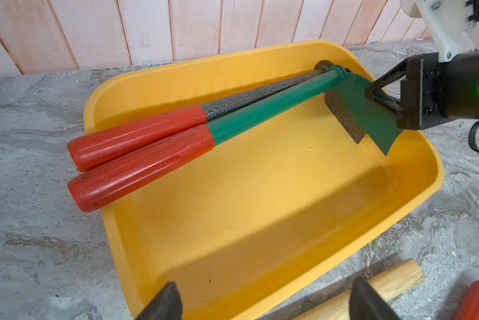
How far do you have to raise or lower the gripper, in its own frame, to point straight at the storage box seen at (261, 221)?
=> The up/down offset of the storage box seen at (261, 221) from the tool axis, in the end effector's frame, is 11 centimetres down.
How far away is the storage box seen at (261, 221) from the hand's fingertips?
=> The fingertips are 19 centimetres from the storage box seen at (261, 221).
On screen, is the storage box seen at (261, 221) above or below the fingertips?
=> In the image, the storage box seen at (261, 221) is above the fingertips.
